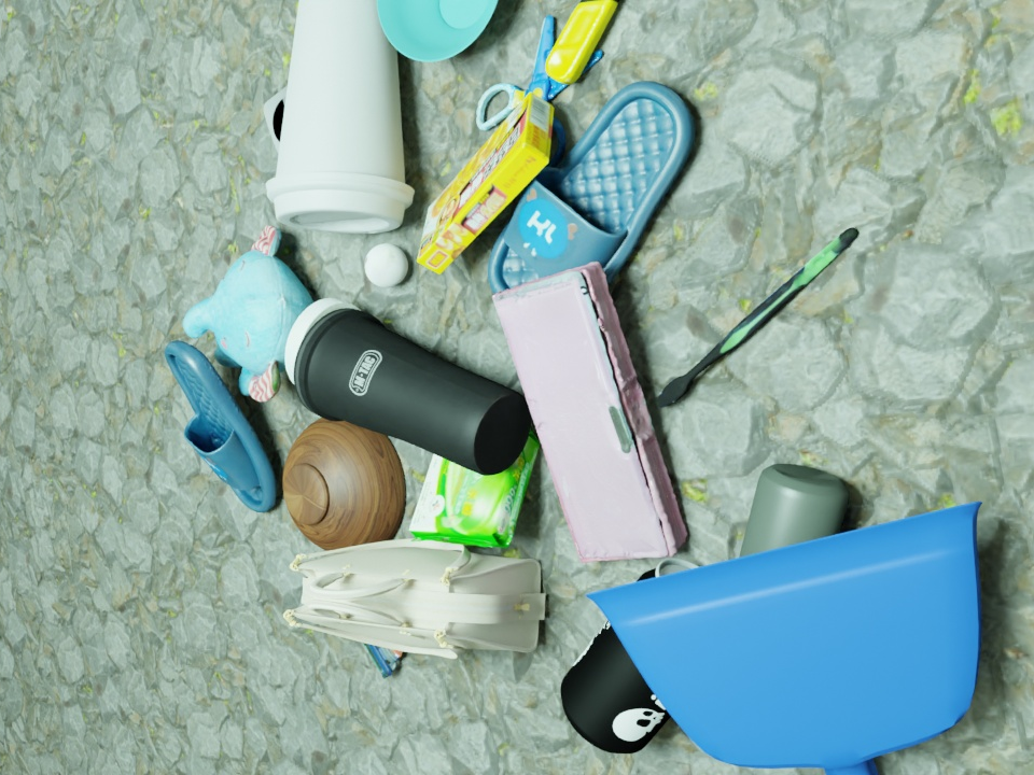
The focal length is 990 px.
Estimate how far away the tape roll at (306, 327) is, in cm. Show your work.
Opposite edges: (352, 304), (288, 379)
Actual size across the view ≈ 9.4 cm
Apparent size = sqrt((352 - 288)^2 + (379 - 304)^2) = 99 px
Distance = focal length * actual size / apparent size = 990 * 9.4 / 99 = 94.0 cm
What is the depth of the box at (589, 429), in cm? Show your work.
Opposite edges: (546, 278), (637, 558)
Actual size across the view ≈ 22.9 cm
Apparent size = sqrt((637 - 546)^2 + (558 - 278)^2) = 294 px
Distance = focal length * actual size / apparent size = 990 * 22.9 / 294 = 77.1 cm
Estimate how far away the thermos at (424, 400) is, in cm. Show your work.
Opposite edges: (300, 342), (521, 452)
Actual size across the view ≈ 21.5 cm
Apparent size = sqrt((521 - 300)^2 + (452 - 342)^2) = 247 px
Distance = focal length * actual size / apparent size = 990 * 21.5 / 247 = 86.2 cm
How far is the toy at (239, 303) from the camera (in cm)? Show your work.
Opposite edges: (279, 232), (185, 333)
Actual size across the view ≈ 14.3 cm
Apparent size = sqrt((279 - 185)^2 + (333 - 232)^2) = 138 px
Distance = focal length * actual size / apparent size = 990 * 14.3 / 138 = 102.6 cm
